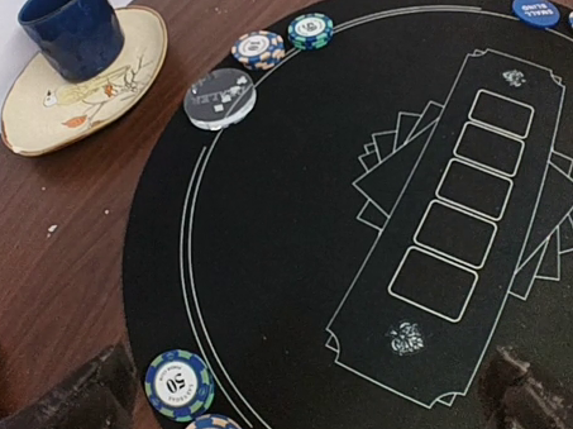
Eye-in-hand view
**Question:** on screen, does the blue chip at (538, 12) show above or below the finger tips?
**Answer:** above

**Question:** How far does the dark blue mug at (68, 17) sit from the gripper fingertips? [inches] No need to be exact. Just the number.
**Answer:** 14

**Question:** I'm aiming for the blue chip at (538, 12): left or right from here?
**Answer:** right

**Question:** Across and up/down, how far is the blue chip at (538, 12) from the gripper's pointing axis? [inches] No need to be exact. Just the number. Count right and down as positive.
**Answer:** 9, -3

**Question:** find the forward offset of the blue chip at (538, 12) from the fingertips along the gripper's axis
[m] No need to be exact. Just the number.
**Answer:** 0.31

